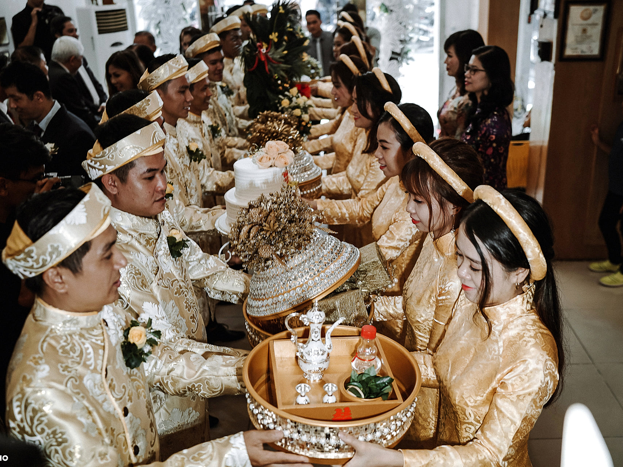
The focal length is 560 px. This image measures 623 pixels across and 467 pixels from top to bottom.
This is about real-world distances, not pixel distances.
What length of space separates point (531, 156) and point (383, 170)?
3140 millimetres

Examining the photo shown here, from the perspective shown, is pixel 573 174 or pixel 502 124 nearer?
pixel 502 124

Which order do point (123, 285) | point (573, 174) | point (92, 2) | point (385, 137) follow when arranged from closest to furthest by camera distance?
point (123, 285) → point (385, 137) → point (573, 174) → point (92, 2)

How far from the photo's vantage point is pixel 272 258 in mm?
2119

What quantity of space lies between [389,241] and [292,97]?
2.92 m

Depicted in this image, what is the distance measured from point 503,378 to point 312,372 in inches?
25.1

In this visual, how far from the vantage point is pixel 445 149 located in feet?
7.98

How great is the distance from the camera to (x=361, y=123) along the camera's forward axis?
155 inches

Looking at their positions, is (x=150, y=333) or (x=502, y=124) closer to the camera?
(x=150, y=333)

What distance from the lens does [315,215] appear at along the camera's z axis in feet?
7.66

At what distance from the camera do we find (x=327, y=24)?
9965mm

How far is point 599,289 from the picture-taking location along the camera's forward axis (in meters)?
4.90

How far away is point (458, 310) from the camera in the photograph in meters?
2.09

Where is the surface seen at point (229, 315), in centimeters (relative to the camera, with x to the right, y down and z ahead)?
(-70, 70, 482)

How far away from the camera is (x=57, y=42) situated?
19.5 feet

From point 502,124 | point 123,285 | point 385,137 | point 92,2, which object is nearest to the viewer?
point 123,285

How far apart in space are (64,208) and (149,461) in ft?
2.94

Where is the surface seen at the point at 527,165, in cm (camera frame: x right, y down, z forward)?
(239, -75, 610)

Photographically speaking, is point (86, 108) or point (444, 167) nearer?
point (444, 167)

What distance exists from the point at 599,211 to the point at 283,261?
166 inches

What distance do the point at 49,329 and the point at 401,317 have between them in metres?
1.63

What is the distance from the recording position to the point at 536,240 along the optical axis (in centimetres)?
165

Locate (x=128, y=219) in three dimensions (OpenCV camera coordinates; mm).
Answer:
(-740, -55, 2273)
